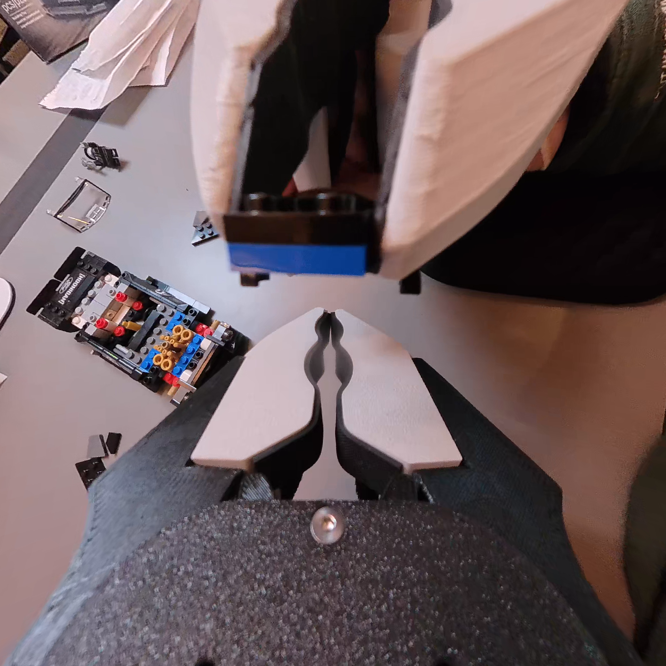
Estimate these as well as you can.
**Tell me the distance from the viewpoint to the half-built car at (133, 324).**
21.3 centimetres

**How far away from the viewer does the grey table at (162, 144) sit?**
29.7 centimetres

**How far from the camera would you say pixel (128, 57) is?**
30.3 centimetres

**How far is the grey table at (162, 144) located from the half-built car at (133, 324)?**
21.3 centimetres

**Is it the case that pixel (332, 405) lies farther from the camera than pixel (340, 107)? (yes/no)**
yes

